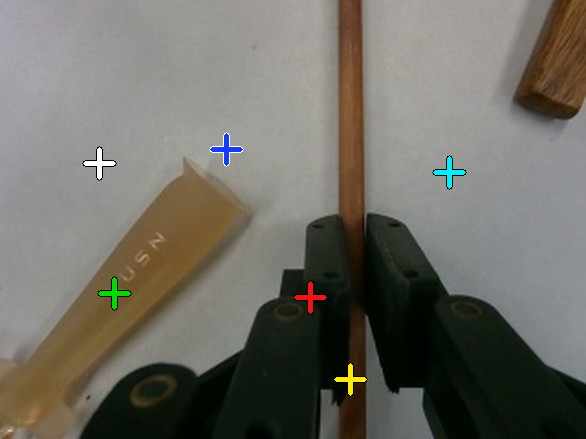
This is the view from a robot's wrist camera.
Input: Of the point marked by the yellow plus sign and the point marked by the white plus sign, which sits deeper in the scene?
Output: The point marked by the white plus sign.
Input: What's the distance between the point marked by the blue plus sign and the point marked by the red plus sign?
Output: 5.5 cm.
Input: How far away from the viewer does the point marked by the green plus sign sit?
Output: 9.7 cm.
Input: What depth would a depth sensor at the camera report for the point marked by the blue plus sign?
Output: 11.0 cm.
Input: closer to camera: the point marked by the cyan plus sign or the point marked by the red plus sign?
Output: The point marked by the red plus sign.
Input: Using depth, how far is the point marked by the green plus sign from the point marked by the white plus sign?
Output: 3.7 cm.
